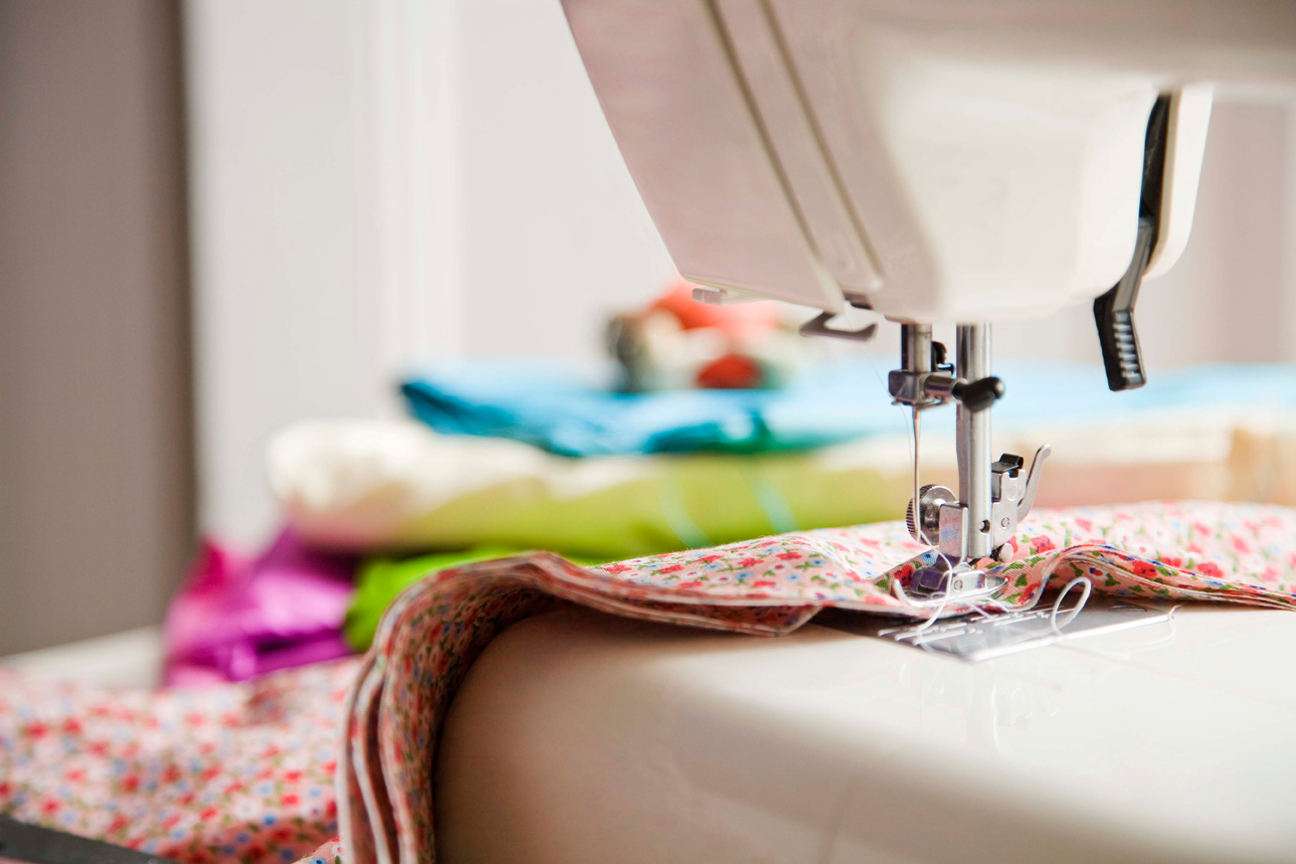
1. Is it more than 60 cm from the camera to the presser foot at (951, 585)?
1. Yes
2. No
2. No
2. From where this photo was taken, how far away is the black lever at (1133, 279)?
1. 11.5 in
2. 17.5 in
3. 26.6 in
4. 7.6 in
2. 17.5 in
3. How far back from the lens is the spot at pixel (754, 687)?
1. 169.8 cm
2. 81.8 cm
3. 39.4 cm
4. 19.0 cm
3. 39.4 cm
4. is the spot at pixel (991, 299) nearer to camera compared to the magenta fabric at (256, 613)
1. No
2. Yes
2. Yes
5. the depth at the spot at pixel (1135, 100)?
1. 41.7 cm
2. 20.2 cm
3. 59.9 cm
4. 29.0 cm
1. 41.7 cm
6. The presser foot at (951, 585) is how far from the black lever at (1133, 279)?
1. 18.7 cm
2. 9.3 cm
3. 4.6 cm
2. 9.3 cm
